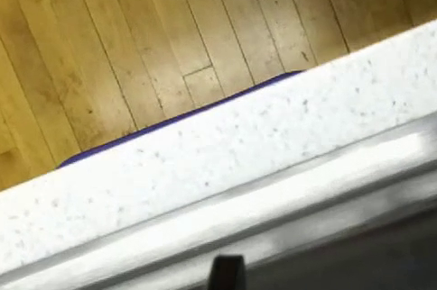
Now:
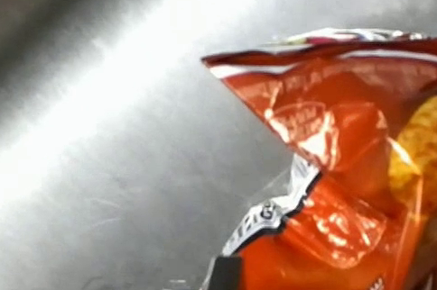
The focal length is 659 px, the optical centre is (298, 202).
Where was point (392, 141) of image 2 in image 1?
out of view
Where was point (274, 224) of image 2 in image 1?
out of view
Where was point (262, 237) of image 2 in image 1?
out of view
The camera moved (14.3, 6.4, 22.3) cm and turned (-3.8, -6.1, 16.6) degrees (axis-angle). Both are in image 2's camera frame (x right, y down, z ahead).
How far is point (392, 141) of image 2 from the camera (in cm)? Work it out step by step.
Match in image 1: out of view, so can't triangulate
Depth ≈ 15.5 cm
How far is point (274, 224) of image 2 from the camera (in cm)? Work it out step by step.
Match in image 1: out of view, so can't triangulate
Depth ≈ 20.6 cm
